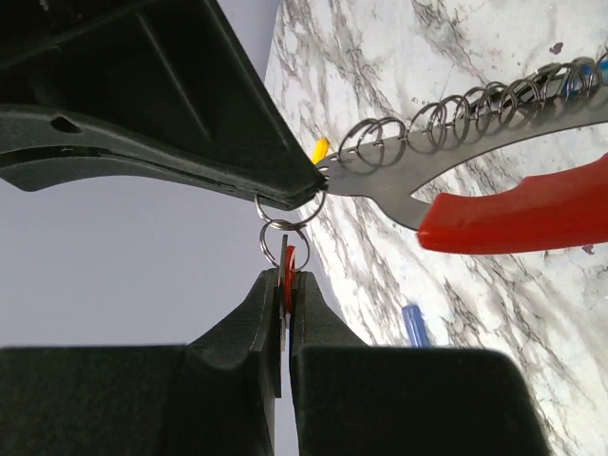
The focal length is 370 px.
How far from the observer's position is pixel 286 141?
0.407ft

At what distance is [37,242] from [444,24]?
719mm

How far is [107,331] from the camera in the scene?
0.630 meters

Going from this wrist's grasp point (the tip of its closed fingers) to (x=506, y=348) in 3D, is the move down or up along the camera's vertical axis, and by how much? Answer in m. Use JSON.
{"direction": "down", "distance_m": 0.101}

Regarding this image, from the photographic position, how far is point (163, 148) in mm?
121

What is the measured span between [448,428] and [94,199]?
0.822 m

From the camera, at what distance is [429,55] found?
0.380 m

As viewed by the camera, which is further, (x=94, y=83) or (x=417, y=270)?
(x=417, y=270)

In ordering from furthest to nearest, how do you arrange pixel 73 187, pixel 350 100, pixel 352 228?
pixel 73 187 → pixel 352 228 → pixel 350 100

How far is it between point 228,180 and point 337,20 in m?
0.479

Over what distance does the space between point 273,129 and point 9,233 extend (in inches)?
29.05

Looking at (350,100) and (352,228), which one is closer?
(350,100)

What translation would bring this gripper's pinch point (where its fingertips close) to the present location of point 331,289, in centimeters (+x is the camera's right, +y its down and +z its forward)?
(5.5, 9.7, 61.3)

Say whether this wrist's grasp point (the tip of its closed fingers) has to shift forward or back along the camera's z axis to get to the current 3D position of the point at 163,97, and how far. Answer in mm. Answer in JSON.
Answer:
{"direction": "back", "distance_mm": 23}

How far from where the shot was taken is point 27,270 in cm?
63.4

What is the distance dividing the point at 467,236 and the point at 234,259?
27.06 inches

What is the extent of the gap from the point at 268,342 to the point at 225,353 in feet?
0.040

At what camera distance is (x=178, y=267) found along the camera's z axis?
71.3 centimetres

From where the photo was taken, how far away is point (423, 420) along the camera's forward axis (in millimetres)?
30

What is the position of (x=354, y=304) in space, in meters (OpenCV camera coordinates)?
(0.087, 0.131, 0.682)

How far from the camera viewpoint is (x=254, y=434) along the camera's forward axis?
0.067 m

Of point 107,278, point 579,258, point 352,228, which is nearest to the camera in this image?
point 579,258

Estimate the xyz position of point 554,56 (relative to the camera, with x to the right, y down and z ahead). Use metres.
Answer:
(0.184, -0.131, 0.275)

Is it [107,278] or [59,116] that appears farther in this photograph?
[107,278]

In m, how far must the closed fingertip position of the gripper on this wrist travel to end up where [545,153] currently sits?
0.261

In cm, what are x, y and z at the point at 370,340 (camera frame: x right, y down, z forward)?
(11.2, 19.2, 66.2)

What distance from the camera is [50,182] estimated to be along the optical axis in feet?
0.498
